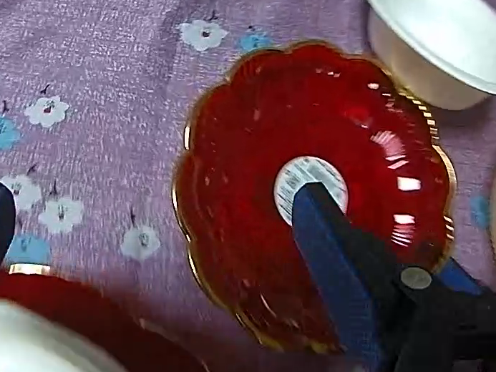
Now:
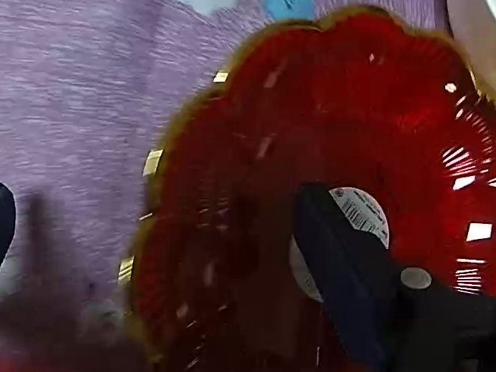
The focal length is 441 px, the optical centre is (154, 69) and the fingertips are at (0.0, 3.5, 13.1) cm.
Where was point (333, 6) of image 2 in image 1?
[286, 44]
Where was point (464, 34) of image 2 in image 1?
[383, 55]
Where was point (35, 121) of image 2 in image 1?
[97, 113]
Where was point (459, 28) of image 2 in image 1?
[379, 52]
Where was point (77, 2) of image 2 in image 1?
[121, 43]
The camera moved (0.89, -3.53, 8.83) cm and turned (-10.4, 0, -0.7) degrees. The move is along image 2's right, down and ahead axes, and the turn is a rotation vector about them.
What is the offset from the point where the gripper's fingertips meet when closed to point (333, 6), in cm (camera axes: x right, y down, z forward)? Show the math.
Match in image 1: (286, 44)
Lens distortion: too large to triangulate
Depth: about 16.5 cm
Right of the camera: about 7.2 cm
Down from the camera: about -2.6 cm
From the fingertips = (right, down, depth) - fingertips = (7.2, -2.6, 16.5) - (0.0, 3.5, 13.1) = (7.2, -6.1, 3.4) cm
Between the fingers? no
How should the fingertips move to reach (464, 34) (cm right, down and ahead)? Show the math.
Match in image 1: (383, 55)
Lens distortion: too large to triangulate
Depth: about 14.8 cm
Right of the camera: about 12.7 cm
Down from the camera: about -1.4 cm
From the fingertips = (right, down, depth) - fingertips = (12.7, -1.4, 14.8) - (0.0, 3.5, 13.1) = (12.7, -4.9, 1.7) cm
Between the fingers? no
